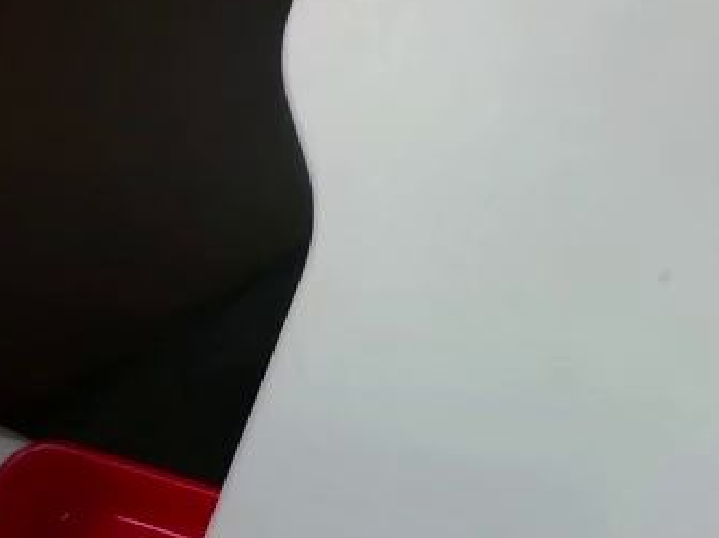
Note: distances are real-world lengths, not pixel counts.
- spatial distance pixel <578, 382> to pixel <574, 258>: 0.028 metres.
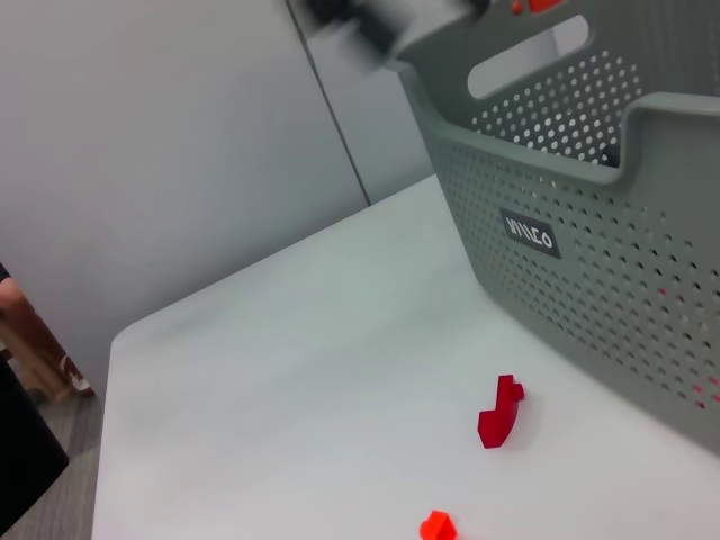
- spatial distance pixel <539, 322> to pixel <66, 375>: 2.299 metres.
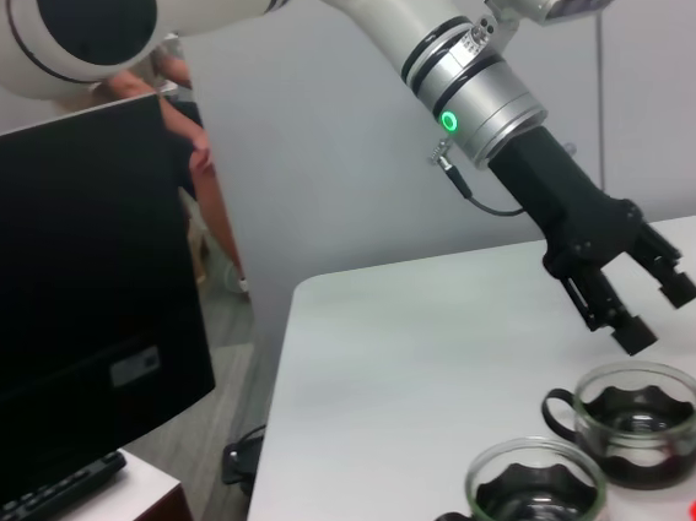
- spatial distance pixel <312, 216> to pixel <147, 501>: 0.368 metres.
